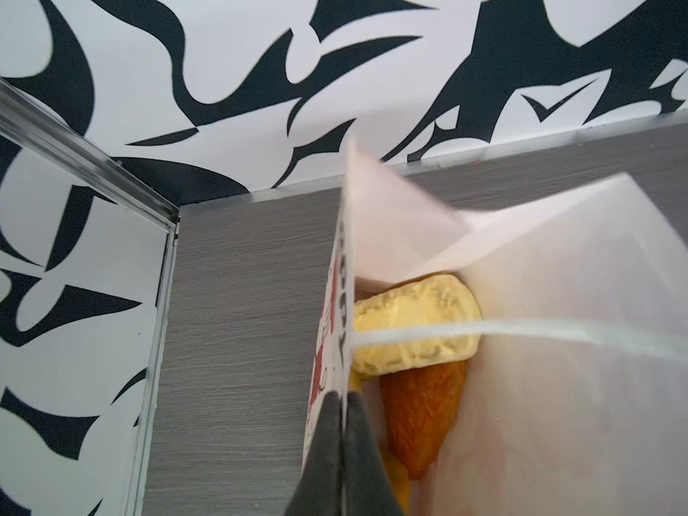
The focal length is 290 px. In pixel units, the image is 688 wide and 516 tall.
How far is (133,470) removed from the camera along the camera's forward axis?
408 mm

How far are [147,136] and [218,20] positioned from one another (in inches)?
7.32

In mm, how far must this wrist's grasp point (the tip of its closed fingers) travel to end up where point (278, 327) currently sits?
296

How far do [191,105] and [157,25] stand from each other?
0.083 metres

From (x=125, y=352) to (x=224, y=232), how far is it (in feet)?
0.705

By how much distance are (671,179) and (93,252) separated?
738mm

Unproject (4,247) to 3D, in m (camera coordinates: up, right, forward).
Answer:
(0.011, -0.354, 0.293)

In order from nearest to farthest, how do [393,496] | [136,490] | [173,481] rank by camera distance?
[393,496] < [173,481] < [136,490]

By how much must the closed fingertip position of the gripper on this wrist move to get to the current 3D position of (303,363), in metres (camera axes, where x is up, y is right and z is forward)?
(-0.073, -0.047, 0.262)

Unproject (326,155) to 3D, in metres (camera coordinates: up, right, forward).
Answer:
(0.141, -0.026, 0.417)

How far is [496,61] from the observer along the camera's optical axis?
1.025 ft

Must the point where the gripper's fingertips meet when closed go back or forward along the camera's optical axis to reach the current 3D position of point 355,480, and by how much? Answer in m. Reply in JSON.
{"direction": "back", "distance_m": 0.031}

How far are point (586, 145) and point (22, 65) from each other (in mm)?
647

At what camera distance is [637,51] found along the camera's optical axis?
31.4 cm

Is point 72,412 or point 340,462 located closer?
point 340,462

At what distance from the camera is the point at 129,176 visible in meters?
0.416

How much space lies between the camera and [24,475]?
0.980 ft

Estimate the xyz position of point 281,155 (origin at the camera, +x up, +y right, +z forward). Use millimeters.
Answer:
(140, -90, 410)

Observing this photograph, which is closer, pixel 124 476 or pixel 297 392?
pixel 297 392

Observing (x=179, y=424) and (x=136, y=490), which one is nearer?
(x=179, y=424)

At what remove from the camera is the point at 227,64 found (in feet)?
0.946

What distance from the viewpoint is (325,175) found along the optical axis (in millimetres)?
456

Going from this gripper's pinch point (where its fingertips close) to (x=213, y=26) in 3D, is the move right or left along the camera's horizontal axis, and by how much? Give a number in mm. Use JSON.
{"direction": "left", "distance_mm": 119}

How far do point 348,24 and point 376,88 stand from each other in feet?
0.246

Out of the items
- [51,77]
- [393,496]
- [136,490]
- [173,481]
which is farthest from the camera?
[136,490]

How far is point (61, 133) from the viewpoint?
1.085ft

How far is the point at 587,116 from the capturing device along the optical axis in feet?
1.276
